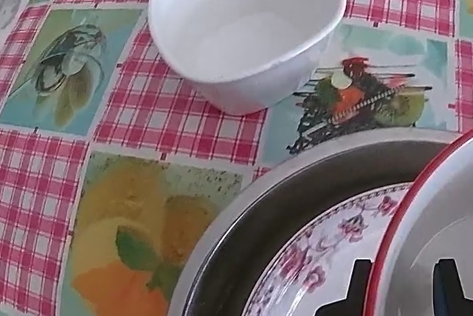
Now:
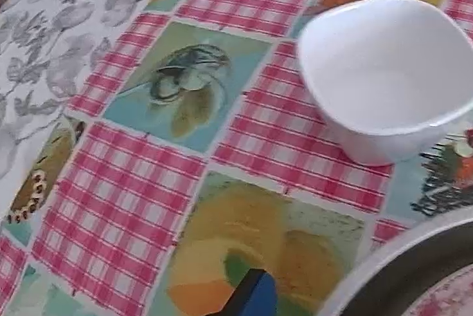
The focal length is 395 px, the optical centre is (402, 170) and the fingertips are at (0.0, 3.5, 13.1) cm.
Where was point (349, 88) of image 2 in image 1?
[206, 38]
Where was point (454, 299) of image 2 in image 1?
[323, 245]
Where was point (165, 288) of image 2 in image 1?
[69, 279]
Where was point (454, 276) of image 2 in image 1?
[316, 220]
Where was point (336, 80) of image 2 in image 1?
[192, 34]
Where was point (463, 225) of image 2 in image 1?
[320, 162]
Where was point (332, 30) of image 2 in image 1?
out of view
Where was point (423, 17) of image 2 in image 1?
out of view
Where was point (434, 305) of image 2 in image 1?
[299, 255]
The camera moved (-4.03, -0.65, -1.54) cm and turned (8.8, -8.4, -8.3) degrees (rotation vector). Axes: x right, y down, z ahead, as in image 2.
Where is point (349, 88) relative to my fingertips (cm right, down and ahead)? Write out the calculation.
In image 1: (206, 38)
Lens distortion: too large to triangulate
Depth by eye ~ 28.5 cm
Right of the camera = (x - centre x) * depth / focal length = (349 - 402) * 28.5 / 395 = -3.8 cm
Down from the camera = (y - centre y) * depth / focal length = (88 - 170) * 28.5 / 395 = -5.9 cm
Offset = (right, down, depth) - fingertips = (-3.8, -5.9, 28.5) - (0.0, 3.5, 13.1) = (-3.8, -9.4, 15.4) cm
Between the fingers? no
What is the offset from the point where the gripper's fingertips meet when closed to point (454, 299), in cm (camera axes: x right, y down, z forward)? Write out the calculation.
In image 1: (323, 245)
Lens distortion: small
Corrected for the turn = (323, 245) rotated by (-8.8, 8.4, 8.3) degrees = (365, 299)
Parallax in x = 365 - 454 = -89 px
Pixels from centre = 365 - 402 = -37 px
Depth = (focal length * move right - pixels from centre * move ahead) / parallax = (395 * (-4.03) - (-37) * (-1.54)) / (-89) = (-1591.85 - 56.98) / (-89) = -1648.83 / (-89) = 18.5 cm
Right of the camera ~ 2.5 cm
Down from the camera ~ 6.3 cm
Offset = (right, down, depth) - fingertips = (2.5, 6.3, 18.5) - (0.0, 3.5, 13.1) = (2.5, 2.8, 5.4) cm
Between the fingers? no
